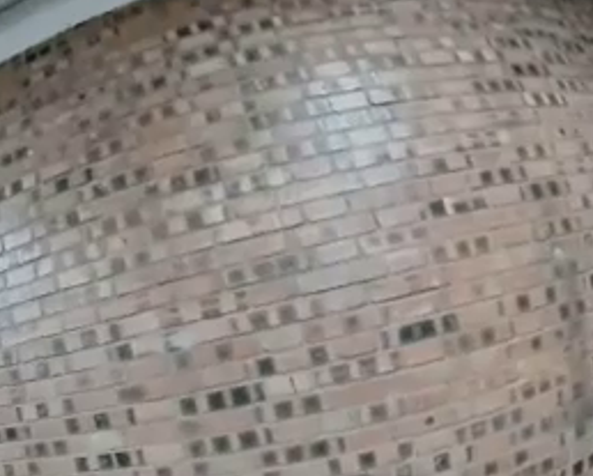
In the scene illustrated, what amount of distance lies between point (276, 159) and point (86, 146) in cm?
58.3

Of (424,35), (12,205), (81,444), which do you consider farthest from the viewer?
(424,35)

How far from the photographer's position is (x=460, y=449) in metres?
0.845

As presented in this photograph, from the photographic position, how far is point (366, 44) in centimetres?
113.4

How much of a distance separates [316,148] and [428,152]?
0.327 meters

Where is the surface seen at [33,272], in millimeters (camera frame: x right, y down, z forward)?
(-770, 69, 838)

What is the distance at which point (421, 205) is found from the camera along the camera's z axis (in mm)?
1002

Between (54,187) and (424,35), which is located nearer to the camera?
(54,187)

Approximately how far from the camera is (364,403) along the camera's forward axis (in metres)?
0.849

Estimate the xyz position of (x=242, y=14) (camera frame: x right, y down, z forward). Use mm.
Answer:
(-141, -759, 1128)

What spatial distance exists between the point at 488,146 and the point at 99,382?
1.340m

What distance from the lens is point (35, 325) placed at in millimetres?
797

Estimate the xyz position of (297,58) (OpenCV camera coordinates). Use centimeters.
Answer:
(2.3, -55.7, 109.2)

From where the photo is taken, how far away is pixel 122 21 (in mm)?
1098

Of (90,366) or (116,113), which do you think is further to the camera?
(116,113)

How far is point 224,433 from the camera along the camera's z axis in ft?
2.578

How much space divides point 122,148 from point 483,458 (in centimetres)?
137.4

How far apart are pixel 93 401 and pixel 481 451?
43.70 inches

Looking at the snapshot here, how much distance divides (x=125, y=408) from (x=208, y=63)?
106.8 centimetres

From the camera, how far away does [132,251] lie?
0.885 metres

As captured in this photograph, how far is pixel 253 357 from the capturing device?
0.847m

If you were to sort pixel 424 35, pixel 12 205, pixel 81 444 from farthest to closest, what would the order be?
1. pixel 424 35
2. pixel 12 205
3. pixel 81 444

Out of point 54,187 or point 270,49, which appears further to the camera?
point 270,49
